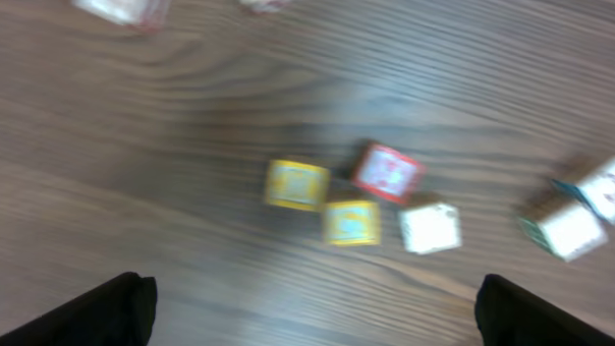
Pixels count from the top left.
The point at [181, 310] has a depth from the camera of 26.7 centimetres.
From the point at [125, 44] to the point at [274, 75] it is 10.4 centimetres.
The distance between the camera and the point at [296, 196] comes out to 21.5 centimetres.
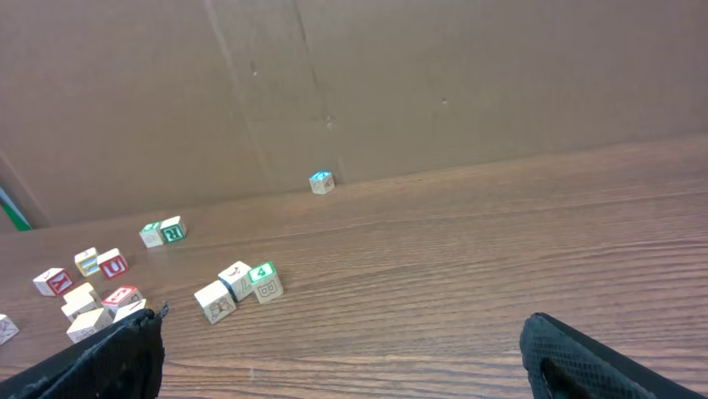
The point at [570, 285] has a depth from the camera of 32.2 centimetres.
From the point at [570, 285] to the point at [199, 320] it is 38.2 centimetres.
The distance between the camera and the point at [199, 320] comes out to 40.3 centimetres.
